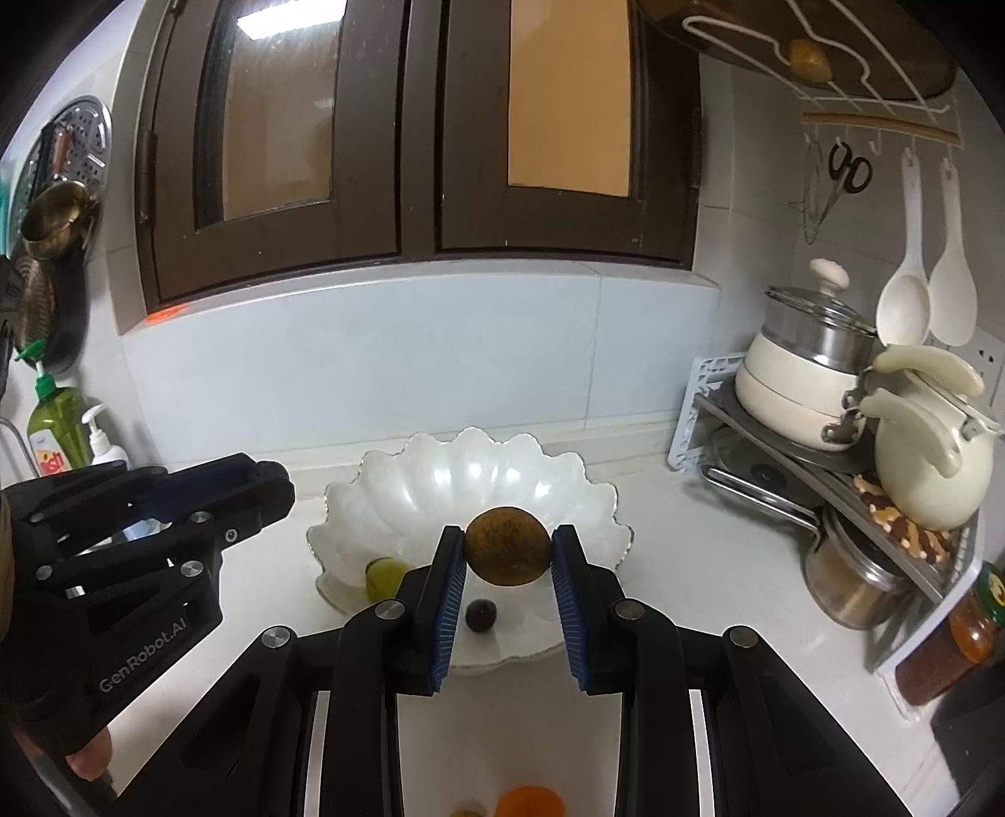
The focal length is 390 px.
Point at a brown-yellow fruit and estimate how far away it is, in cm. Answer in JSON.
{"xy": [507, 547], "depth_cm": 11.2}
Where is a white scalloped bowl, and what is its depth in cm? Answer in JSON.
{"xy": [402, 497], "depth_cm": 41.0}
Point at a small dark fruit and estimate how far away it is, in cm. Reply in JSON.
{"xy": [481, 614], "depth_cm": 28.8}
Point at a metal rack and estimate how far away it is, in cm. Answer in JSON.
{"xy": [836, 466], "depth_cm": 28.4}
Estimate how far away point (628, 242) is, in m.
0.450
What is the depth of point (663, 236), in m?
0.454
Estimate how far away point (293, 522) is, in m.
0.399
